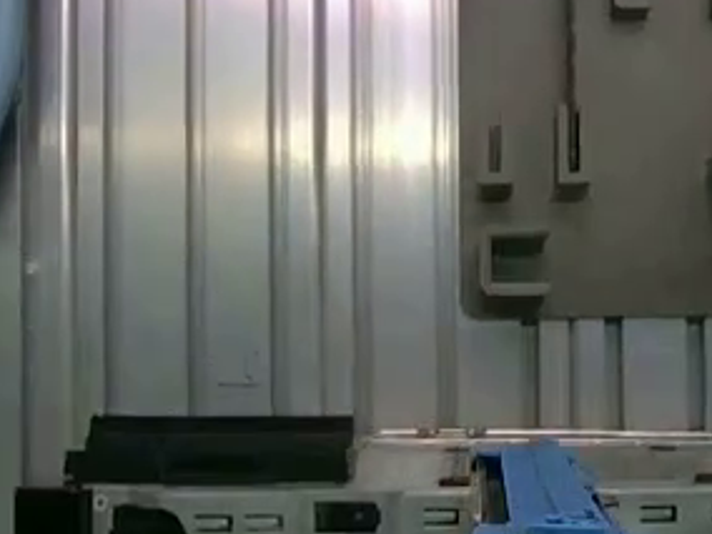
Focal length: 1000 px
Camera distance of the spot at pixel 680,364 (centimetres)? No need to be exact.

46 cm

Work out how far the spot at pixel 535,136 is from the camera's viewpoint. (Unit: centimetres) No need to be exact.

47 cm

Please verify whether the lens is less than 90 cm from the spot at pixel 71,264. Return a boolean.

true

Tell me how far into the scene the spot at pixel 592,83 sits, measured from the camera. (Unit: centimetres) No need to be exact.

47 cm

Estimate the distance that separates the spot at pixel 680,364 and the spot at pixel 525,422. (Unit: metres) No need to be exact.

0.08 m

